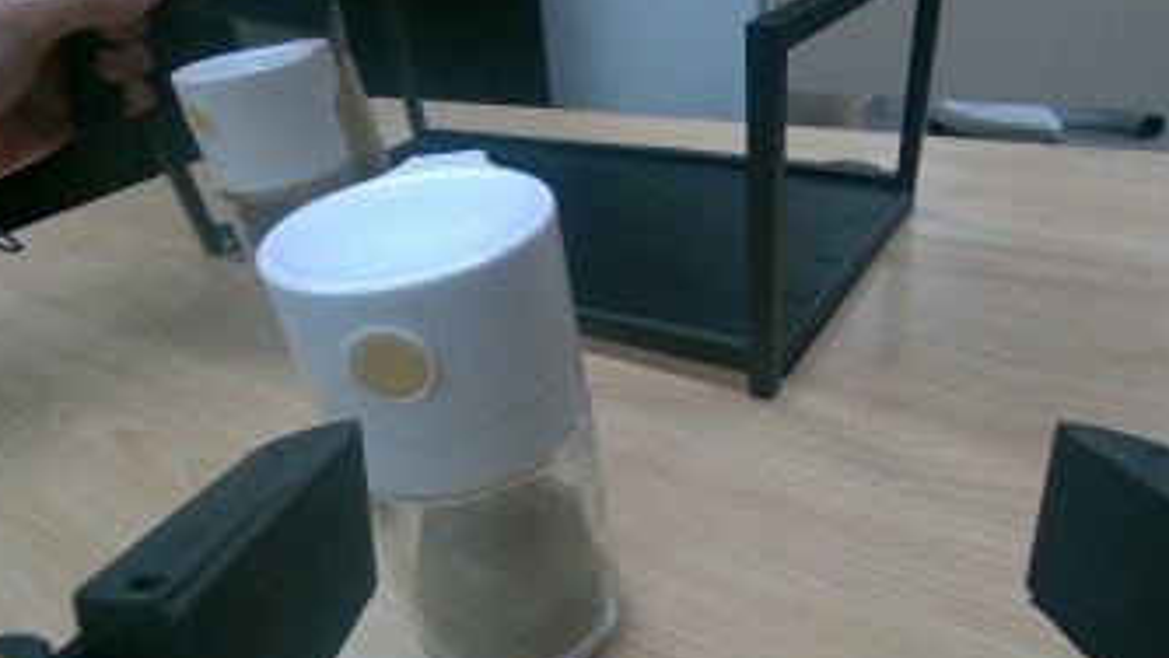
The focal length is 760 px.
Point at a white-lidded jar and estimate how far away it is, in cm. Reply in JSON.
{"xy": [414, 267], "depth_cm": 12.6}
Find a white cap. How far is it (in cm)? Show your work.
Location: (260, 92)
Edge pixels: (197, 135), (333, 101)
Span in pixels = √((333 − 197)² + (135 − 101)²) = 140 px
True span ≈ 5.6 cm
Depth = focal length × true span / span in pixels = 760 × 5.6 / 140 = 30.4 cm
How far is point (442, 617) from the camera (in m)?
0.178
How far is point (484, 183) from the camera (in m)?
0.153
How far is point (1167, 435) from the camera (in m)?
0.265
